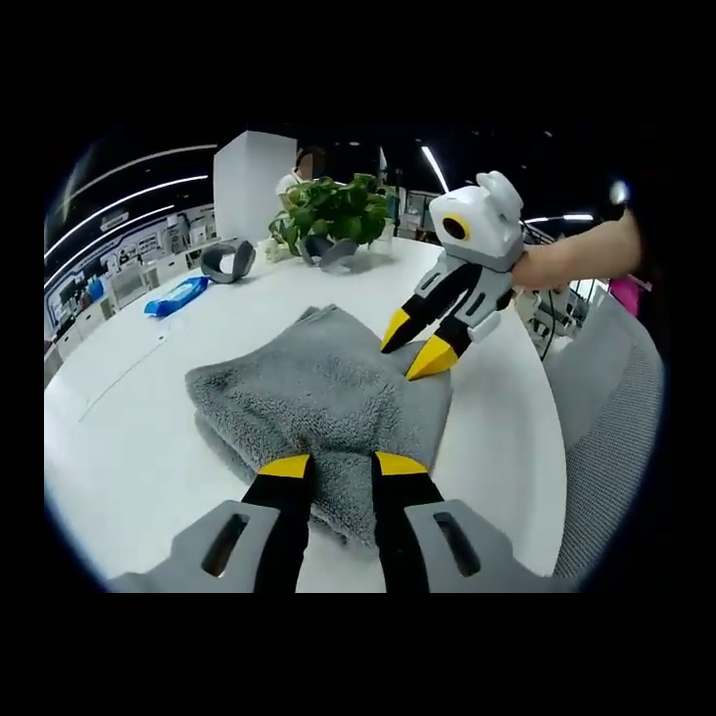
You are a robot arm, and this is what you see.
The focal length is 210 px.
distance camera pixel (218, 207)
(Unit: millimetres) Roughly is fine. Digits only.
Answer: 2248
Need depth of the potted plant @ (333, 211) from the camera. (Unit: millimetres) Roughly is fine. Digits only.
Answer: 450
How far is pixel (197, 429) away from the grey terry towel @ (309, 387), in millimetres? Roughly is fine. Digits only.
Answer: 112
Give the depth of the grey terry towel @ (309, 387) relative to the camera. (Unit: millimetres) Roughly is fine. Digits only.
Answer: 146
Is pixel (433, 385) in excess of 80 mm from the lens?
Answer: yep
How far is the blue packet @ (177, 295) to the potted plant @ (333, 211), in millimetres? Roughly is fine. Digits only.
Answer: 451
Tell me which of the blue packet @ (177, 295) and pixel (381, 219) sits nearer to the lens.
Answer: blue packet @ (177, 295)
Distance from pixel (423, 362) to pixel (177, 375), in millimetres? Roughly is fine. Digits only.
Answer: 268
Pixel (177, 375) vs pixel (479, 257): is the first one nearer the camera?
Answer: nope
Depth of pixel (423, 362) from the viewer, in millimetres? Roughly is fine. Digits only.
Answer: 166
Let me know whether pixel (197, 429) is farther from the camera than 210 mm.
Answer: nope
